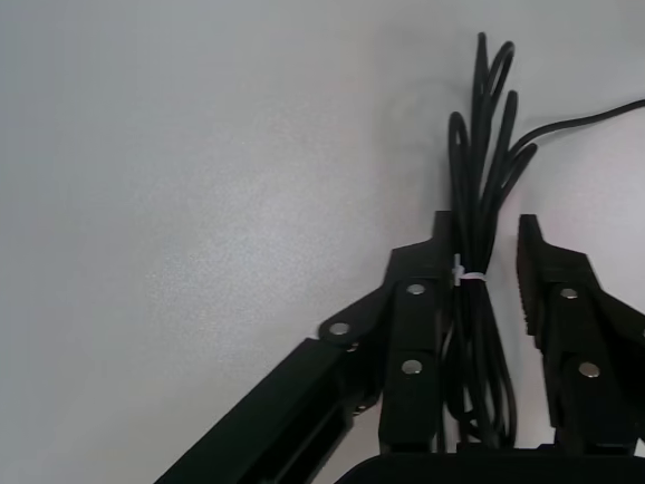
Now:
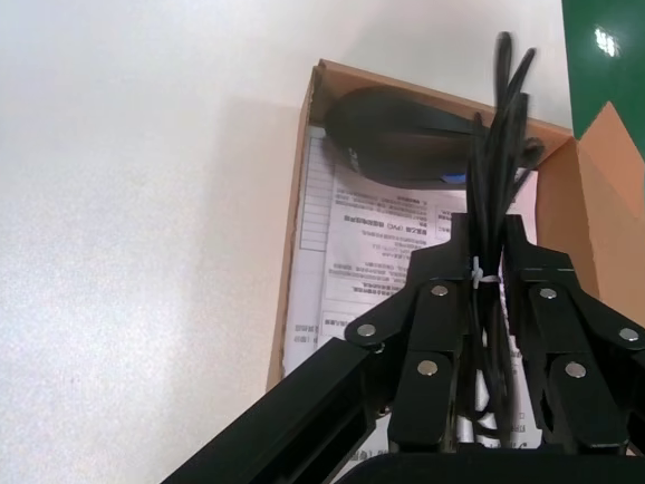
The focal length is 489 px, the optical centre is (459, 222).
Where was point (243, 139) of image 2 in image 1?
out of view
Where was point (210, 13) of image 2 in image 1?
out of view
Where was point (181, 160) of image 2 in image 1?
out of view
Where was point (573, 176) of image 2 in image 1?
out of view
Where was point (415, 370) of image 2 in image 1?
on the gripper
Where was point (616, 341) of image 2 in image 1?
on the gripper
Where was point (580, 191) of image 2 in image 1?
out of view
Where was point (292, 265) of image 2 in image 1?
out of view
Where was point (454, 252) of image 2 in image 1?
on the gripper
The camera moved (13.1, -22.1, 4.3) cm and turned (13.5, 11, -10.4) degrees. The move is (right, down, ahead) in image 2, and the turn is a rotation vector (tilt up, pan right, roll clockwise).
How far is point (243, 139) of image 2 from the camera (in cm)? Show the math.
In image 1: out of view, so can't triangulate
Depth by eye ~ 28.2 cm
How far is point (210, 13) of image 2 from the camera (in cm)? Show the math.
In image 1: out of view, so can't triangulate
Depth by eye ~ 30.3 cm
